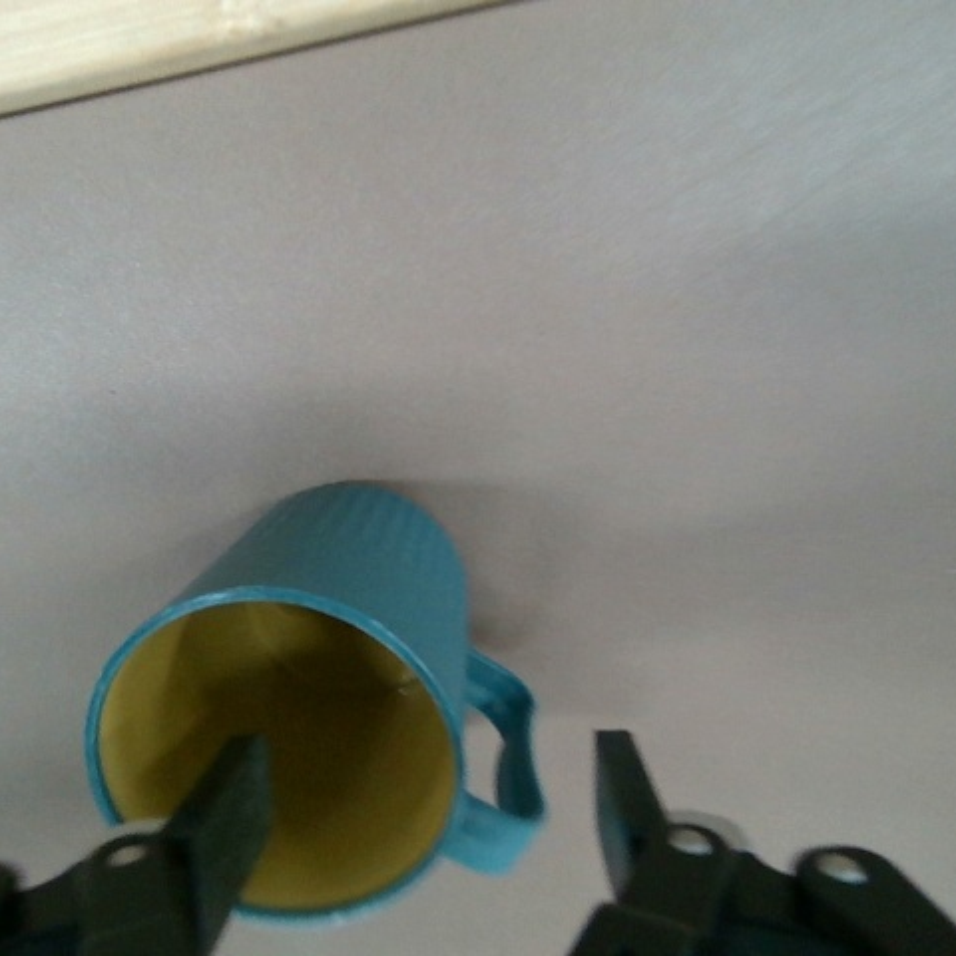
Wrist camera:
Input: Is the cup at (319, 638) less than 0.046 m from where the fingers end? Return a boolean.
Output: False
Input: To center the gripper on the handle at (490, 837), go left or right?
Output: Right
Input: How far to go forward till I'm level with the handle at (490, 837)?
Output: About 0.009 m
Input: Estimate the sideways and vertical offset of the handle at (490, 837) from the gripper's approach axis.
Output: Right by 0.013 m; down by 0.023 m
